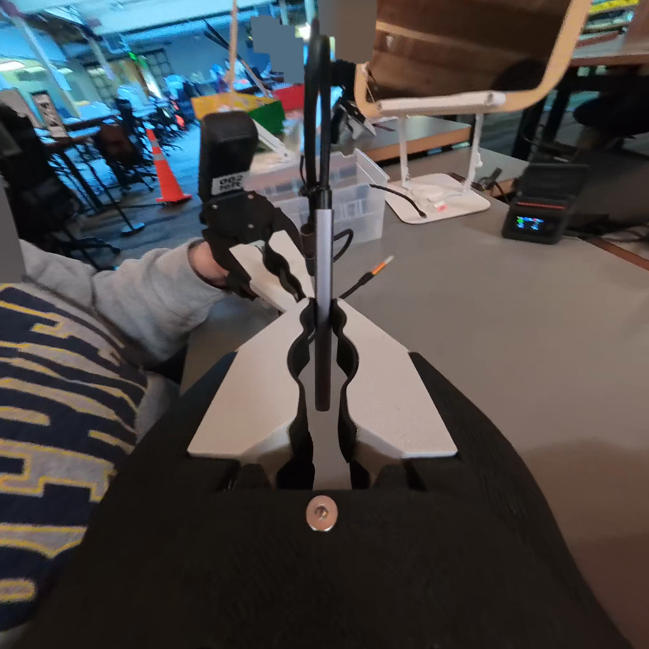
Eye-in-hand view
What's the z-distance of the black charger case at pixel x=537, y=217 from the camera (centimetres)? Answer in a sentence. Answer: Relative to the camera, the black charger case at pixel x=537, y=217 sits at a depth of 38.4 cm.
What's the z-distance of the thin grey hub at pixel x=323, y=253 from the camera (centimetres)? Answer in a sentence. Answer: Relative to the camera, the thin grey hub at pixel x=323, y=253 sits at a depth of 12.2 cm.
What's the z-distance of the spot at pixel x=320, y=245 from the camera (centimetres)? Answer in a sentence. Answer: Relative to the camera, the spot at pixel x=320, y=245 sits at a depth of 12.1 cm.
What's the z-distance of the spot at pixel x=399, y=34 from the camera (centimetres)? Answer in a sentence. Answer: Relative to the camera, the spot at pixel x=399, y=34 sits at a depth of 45.5 cm.
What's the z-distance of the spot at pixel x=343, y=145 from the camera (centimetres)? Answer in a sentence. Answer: Relative to the camera, the spot at pixel x=343, y=145 sits at a depth of 81.6 cm.
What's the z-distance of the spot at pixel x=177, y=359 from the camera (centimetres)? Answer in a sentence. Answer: Relative to the camera, the spot at pixel x=177, y=359 sits at a depth of 40.2 cm.
